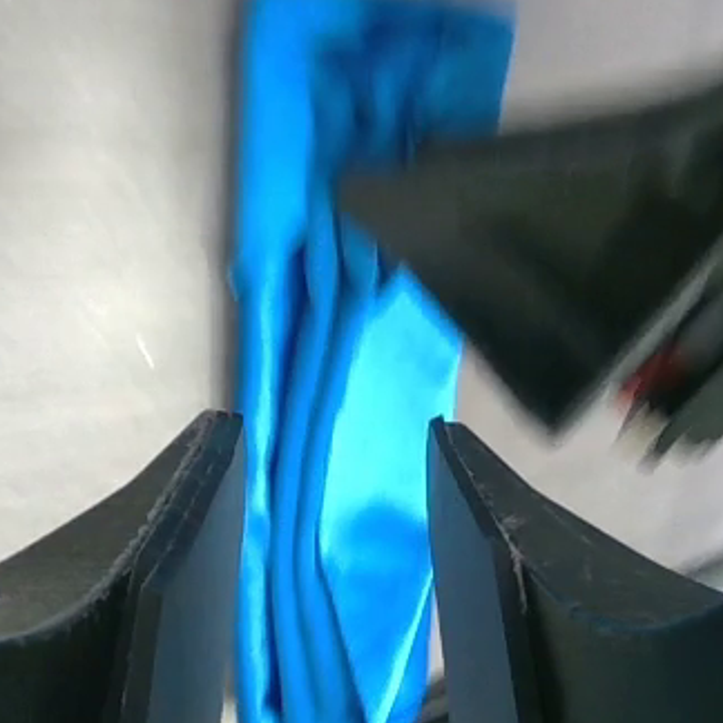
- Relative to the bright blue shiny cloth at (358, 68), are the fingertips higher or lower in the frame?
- Lower.
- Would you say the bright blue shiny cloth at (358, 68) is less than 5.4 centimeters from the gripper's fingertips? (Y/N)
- N.
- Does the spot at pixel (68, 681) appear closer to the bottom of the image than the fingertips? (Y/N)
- Y.
